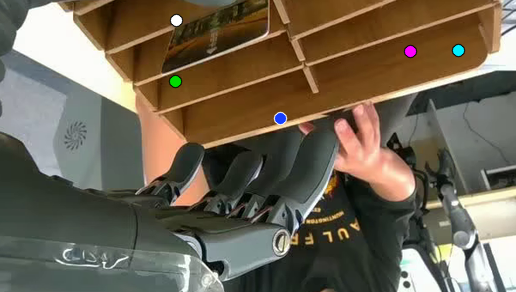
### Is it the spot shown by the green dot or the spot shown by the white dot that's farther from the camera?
spot shown by the green dot

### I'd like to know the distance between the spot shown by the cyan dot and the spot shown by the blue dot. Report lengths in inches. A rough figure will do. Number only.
4

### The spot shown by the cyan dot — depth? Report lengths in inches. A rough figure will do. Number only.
8

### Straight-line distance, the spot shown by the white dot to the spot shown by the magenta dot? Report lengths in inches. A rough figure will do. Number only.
5

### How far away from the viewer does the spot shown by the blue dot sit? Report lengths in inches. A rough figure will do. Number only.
9

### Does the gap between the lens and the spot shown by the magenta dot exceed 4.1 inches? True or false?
True

